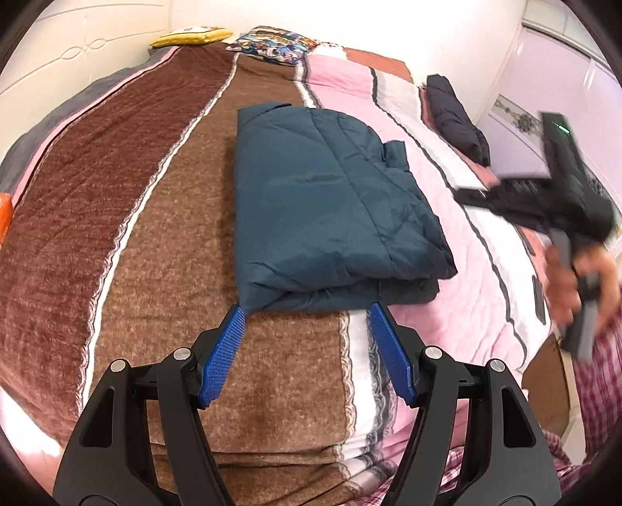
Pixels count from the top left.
Operator: Does the gap between the lens and the teal puffer jacket at pixel (x=331, y=202) exceed 0.11 meters? Yes or no?
Robot: Yes
Operator: The dark navy jacket at pixel (x=457, y=116) vs the striped bed blanket at pixel (x=155, y=194), which is nearer the lens?
Robot: The striped bed blanket
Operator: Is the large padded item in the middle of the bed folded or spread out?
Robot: Folded
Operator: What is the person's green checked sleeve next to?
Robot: The checked sleeve is pink or red and white, not green; it's next to the bed.
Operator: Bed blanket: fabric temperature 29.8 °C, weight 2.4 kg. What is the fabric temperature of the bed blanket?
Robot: 29.8 °C
Operator: If I drew a straight line from the striped bed blanket at pixel (x=155, y=194) to the dark navy jacket at pixel (x=457, y=116), how long would it be? [m]
Robot: 1.430 meters
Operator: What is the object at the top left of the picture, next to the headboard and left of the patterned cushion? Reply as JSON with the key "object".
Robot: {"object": "yellow pillow"}
